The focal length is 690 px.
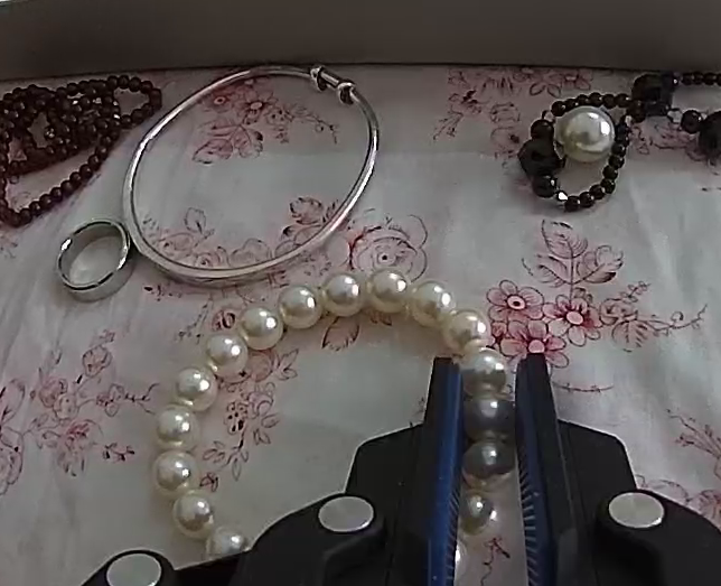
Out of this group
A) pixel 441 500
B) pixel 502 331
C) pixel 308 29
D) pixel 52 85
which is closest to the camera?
pixel 441 500

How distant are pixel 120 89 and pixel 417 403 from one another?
0.131m

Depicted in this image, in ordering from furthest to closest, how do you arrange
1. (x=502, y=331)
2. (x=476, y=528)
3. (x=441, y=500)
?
(x=502, y=331) → (x=476, y=528) → (x=441, y=500)

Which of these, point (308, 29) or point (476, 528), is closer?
point (476, 528)

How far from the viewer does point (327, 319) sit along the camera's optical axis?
0.475ft

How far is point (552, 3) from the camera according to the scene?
0.153 m

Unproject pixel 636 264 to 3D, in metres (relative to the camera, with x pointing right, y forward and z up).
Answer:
(0.058, 0.138, 0.005)

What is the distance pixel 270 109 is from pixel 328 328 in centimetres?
7.2

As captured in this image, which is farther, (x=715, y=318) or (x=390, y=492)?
(x=715, y=318)

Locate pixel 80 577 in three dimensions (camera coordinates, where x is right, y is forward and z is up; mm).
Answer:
(-58, 123, -57)

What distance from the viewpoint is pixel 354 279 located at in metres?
0.146

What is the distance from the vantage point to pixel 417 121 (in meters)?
0.172

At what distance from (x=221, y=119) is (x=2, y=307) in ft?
0.259

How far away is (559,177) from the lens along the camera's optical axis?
5.98 inches

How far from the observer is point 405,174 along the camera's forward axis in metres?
0.163

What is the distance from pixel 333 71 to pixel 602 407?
0.389ft

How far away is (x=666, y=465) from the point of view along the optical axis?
114 mm

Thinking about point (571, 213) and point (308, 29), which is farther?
point (308, 29)

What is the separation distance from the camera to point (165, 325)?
0.152 m

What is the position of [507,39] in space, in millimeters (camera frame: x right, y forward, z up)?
(37, 166, 65)

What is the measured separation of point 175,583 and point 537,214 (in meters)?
0.110

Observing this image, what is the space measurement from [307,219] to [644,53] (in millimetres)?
96

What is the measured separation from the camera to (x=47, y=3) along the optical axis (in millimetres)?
182
